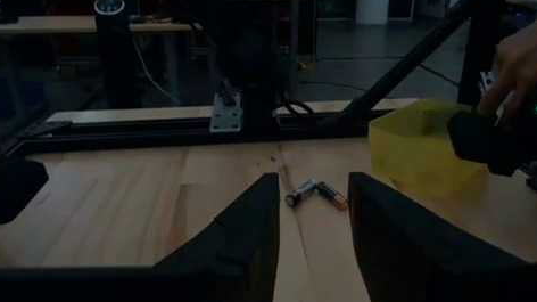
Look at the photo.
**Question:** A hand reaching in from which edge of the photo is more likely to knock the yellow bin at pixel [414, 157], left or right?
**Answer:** Right

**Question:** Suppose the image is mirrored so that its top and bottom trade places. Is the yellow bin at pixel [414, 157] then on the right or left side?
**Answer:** Right

